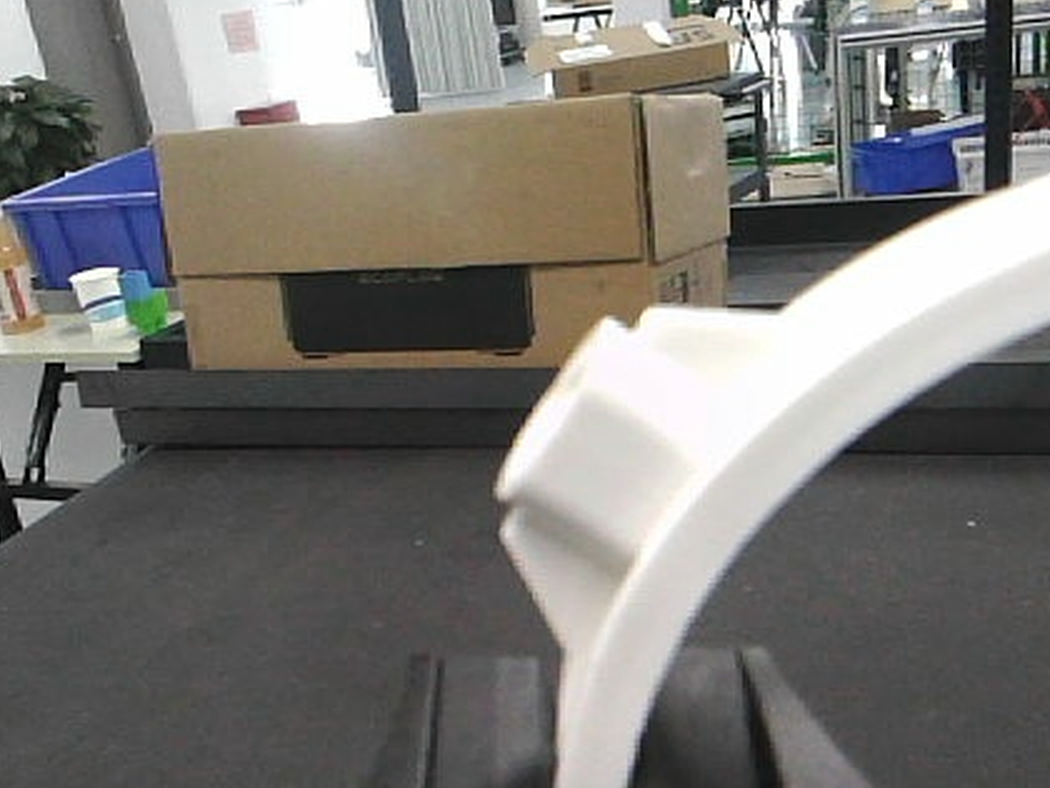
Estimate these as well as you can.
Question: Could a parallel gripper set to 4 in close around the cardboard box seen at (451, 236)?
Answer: no

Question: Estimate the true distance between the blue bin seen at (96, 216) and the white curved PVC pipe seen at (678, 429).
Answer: about 74.1 in

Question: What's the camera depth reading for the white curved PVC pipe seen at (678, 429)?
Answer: about 3.4 in

